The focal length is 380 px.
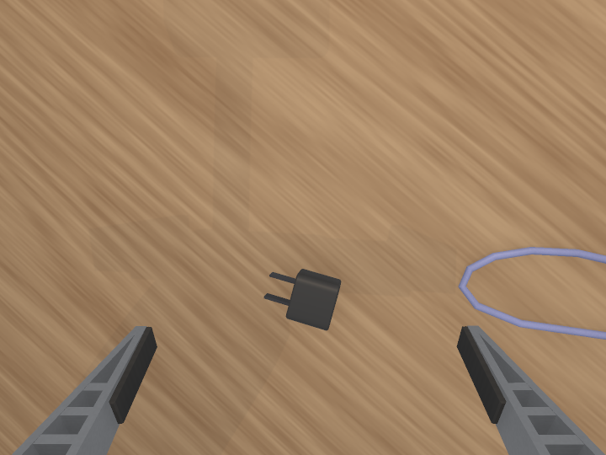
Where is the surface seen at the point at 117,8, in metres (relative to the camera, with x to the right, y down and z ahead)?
(-0.108, -0.127, 0.219)

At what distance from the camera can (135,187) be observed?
0.745 feet

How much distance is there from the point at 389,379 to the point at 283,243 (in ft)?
0.323

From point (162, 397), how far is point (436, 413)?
16.6 centimetres

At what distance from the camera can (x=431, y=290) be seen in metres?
0.207

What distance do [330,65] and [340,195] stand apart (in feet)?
0.233

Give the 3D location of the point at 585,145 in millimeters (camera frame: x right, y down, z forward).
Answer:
(143, -41, 190)

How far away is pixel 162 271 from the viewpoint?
229 mm

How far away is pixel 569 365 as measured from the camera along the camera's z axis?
200 mm

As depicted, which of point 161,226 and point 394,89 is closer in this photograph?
point 394,89

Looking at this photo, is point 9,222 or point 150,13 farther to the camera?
point 9,222

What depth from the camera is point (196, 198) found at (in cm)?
22.2

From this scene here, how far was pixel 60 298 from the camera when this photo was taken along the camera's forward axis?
0.241 meters

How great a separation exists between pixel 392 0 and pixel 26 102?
22.5 centimetres

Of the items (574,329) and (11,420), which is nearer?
(574,329)

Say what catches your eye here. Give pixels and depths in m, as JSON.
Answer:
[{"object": "charger", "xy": [310, 297], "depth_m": 0.196}]

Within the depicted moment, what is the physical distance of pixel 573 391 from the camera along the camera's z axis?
20.1 cm

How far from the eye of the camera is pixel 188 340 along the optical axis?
0.757 feet
